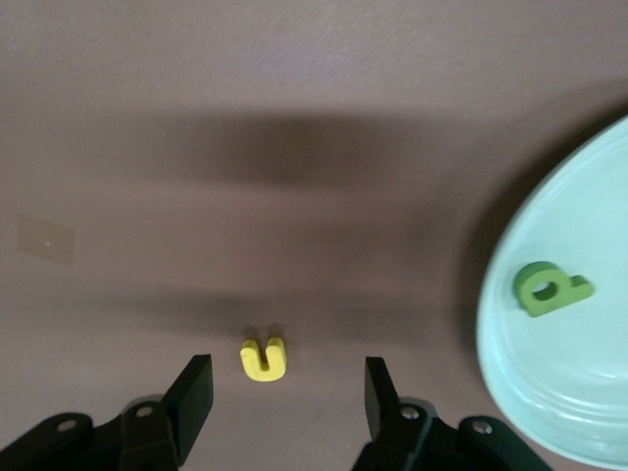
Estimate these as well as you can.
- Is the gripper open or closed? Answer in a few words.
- It is open
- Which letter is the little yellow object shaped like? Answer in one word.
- U
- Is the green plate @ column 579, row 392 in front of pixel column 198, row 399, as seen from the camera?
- No
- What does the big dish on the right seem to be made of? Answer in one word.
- plastic
